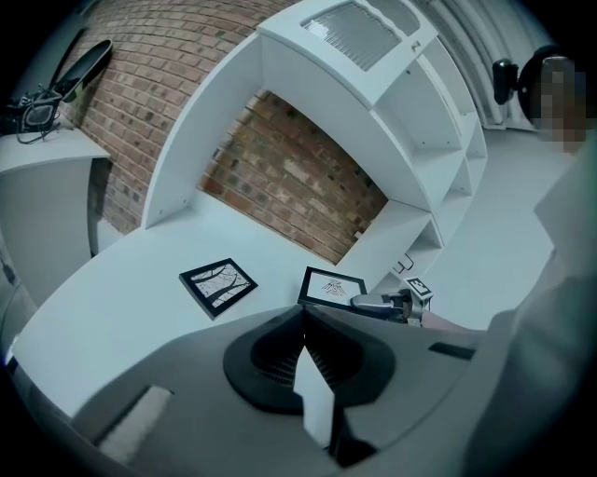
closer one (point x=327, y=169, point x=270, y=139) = point x=270, y=139
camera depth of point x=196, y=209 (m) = 0.46
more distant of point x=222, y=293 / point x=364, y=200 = point x=364, y=200
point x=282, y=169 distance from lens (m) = 0.54
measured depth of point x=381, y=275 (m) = 0.48
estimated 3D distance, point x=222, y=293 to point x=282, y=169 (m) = 0.49
